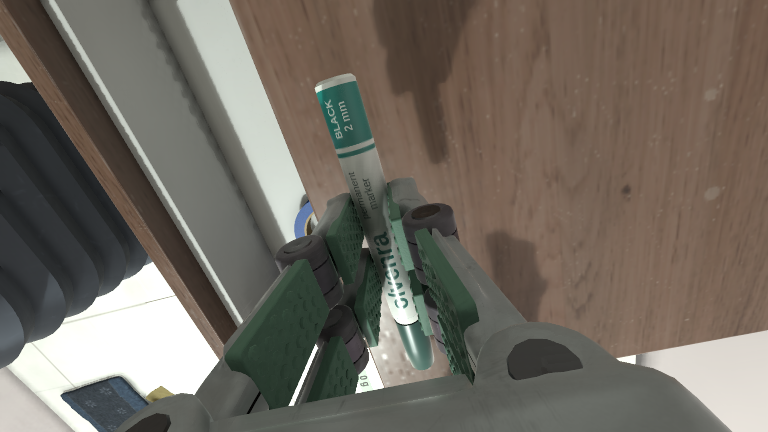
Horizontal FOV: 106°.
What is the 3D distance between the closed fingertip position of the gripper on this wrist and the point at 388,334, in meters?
0.201

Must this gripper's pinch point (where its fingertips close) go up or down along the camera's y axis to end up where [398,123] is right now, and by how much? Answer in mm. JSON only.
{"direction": "up", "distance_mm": 85}

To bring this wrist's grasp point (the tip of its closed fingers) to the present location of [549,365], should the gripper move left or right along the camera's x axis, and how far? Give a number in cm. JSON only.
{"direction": "right", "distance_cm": 1.9}

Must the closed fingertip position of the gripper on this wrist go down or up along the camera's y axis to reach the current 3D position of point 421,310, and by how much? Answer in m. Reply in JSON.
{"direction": "down", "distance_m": 0.019}

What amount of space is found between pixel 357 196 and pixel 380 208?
0.011 meters

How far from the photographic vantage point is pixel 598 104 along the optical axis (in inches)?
8.43

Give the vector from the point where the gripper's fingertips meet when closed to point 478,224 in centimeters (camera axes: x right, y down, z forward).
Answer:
(8.1, -0.8, 12.3)

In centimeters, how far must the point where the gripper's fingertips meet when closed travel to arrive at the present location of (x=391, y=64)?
14.5

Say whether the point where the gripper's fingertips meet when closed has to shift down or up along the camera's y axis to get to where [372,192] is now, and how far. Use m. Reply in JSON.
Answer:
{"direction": "up", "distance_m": 0.025}

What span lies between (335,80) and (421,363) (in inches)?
5.68

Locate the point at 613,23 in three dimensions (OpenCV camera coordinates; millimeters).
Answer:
(154, -129, 195)

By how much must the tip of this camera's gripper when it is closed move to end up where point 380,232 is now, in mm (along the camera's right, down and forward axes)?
(-2, -8, -1)

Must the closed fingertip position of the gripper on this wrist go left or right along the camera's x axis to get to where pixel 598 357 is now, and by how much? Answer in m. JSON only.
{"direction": "right", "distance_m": 0.025}

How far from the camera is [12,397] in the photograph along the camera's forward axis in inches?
64.43

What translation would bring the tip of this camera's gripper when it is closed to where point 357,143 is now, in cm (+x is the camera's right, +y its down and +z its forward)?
(-1.1, -4.4, -1.4)

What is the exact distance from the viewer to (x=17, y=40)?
0.224m

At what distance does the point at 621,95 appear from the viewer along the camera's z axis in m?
0.212

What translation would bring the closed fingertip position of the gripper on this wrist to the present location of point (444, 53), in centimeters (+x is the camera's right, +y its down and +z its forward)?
(4.2, -12.8, 7.4)

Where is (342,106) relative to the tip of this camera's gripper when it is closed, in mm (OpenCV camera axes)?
(-16, -56, -20)
